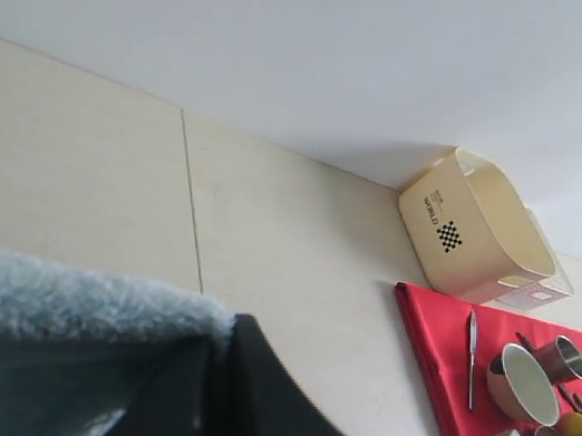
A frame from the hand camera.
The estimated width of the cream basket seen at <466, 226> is 225 mm.
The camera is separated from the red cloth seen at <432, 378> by 813 mm.
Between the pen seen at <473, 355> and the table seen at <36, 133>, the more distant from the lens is the pen.
